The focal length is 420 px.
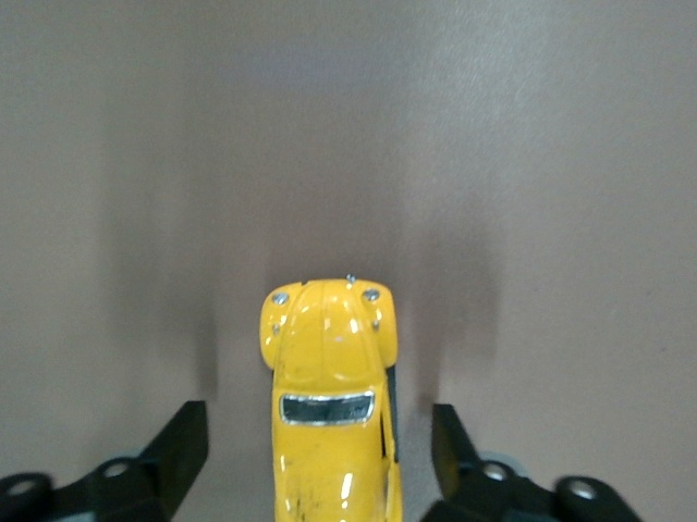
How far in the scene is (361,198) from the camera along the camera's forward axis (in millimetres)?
152

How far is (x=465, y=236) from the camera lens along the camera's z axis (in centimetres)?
15.2

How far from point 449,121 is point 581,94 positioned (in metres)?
0.047

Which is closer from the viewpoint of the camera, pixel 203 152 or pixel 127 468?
pixel 127 468

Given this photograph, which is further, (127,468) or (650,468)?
(650,468)

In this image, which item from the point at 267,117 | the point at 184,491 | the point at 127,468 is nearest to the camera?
the point at 127,468

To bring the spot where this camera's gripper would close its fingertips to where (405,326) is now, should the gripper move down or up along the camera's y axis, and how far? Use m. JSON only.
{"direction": "up", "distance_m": 0.036}

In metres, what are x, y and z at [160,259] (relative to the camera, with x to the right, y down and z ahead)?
(-0.071, -0.001, 0.157)

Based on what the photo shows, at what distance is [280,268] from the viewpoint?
0.511 ft

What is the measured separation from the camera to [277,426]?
127 millimetres

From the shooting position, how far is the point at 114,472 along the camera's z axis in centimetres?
10.6

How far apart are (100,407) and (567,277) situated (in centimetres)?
18.3

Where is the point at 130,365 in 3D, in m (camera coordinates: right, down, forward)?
(-0.085, 0.040, 0.161)

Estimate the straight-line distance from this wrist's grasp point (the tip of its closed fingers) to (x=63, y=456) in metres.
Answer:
0.104

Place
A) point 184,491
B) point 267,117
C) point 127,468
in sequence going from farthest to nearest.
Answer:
1. point 267,117
2. point 184,491
3. point 127,468

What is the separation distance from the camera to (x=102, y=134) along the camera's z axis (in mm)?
155

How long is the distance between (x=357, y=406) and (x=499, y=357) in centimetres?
6.1

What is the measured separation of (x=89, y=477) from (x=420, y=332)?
0.108 meters

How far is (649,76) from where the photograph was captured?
0.476 feet

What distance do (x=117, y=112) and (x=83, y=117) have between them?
0.013 meters

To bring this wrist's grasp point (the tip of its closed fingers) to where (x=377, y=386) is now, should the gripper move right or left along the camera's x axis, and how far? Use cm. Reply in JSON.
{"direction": "right", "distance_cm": 1.9}

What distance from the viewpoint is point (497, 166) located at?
150 millimetres

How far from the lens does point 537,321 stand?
0.501 feet

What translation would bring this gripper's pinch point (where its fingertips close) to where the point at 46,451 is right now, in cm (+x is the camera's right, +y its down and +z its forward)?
(-10.9, 1.5, 0.1)

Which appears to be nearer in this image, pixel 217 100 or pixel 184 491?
pixel 184 491

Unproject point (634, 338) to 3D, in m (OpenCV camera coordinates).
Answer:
(0.103, 0.028, 0.152)

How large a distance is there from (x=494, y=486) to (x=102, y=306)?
147mm
